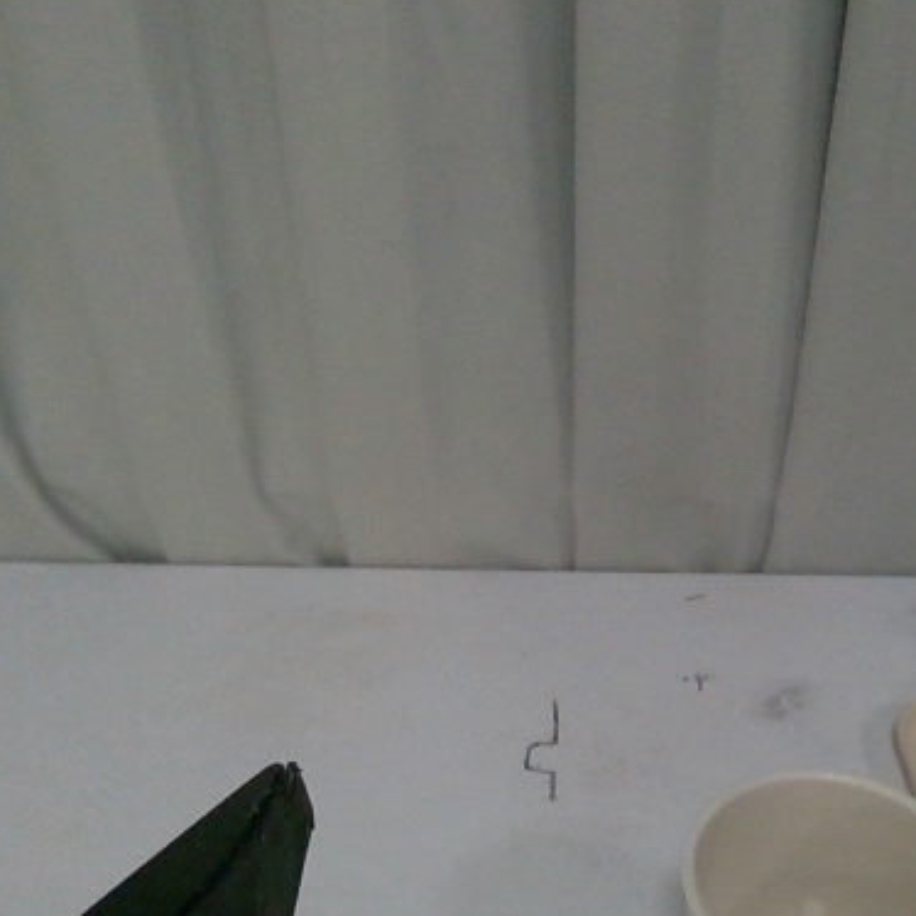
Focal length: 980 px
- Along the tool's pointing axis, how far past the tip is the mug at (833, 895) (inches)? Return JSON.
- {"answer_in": 7.1}
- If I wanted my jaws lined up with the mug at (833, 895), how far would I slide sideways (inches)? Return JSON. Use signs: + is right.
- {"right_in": 3.2}
